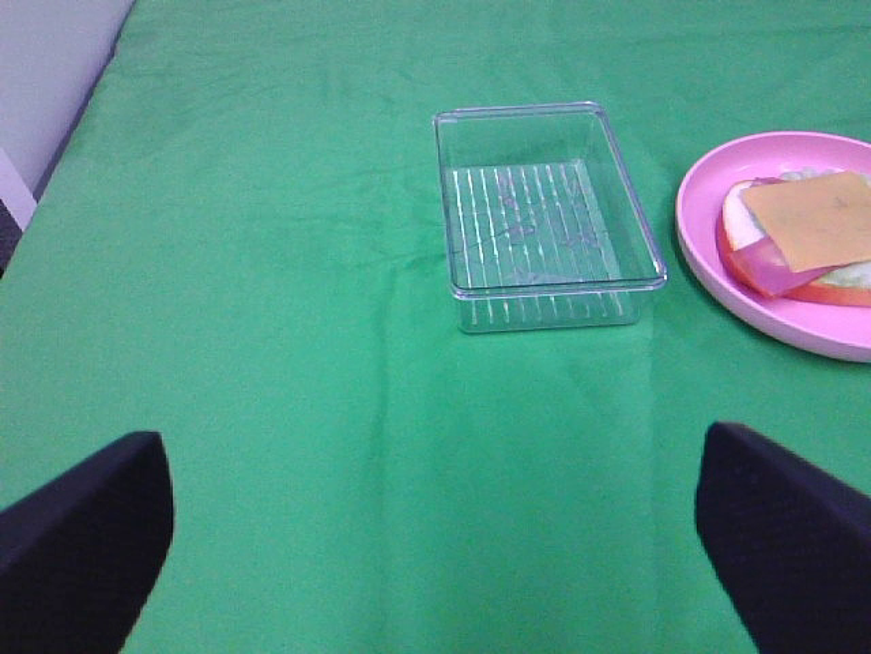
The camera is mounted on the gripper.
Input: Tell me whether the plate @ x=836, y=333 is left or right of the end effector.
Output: I'd say right.
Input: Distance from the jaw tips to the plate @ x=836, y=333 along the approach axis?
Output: Looks like 0.295 m.
